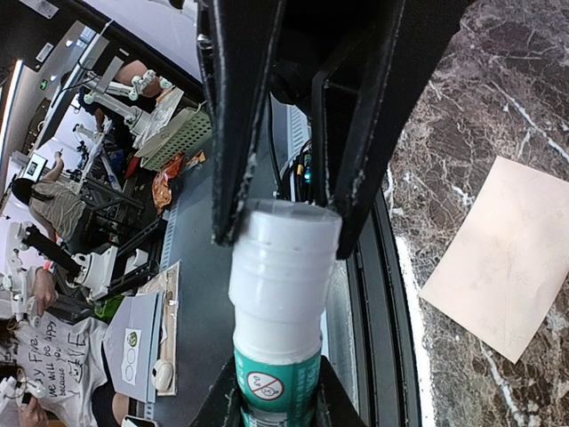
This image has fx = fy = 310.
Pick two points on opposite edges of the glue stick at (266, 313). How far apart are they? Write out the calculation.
Actual span ≈ 2.0 cm
Edges: (234, 309), (319, 321)
Span in the image = √((319 - 234)² + (321 - 309)²) = 86 px
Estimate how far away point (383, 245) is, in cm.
30.3
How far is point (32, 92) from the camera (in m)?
3.804
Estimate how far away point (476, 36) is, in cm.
30.8
